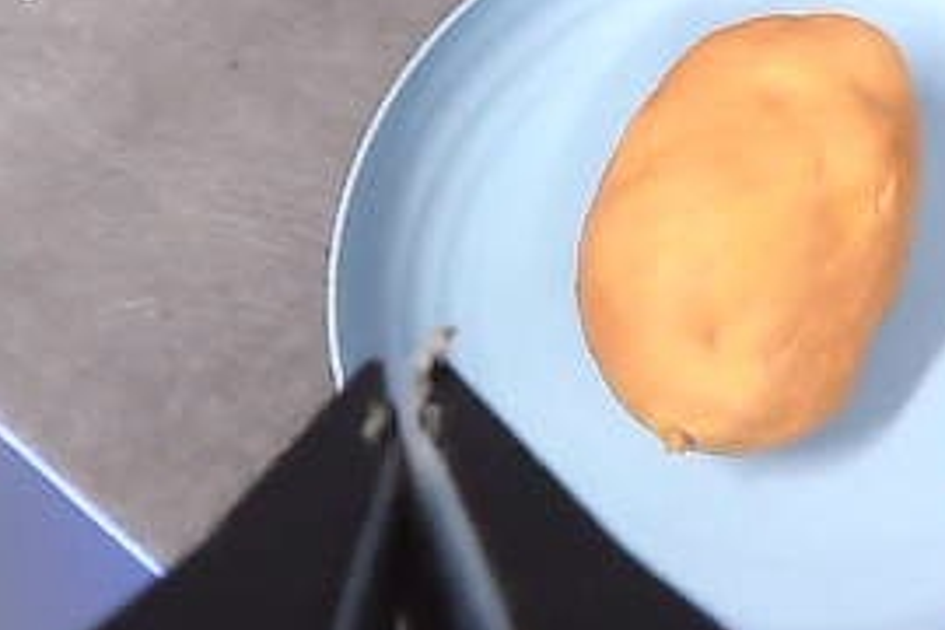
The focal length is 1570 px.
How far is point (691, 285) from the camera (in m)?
0.295
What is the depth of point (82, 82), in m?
0.438
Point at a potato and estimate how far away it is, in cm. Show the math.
Position in the image: (747, 232)
Endpoints: (660, 434), (846, 19)
Size in pixels = √((846 − 660)² + (434 − 19)²) = 455 px
Real size ≈ 9.1 cm
Distance from the camera = focal length × real size ÷ size in pixels = 1570 × 9.1 ÷ 455 = 31.4 cm
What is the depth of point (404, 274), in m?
0.365
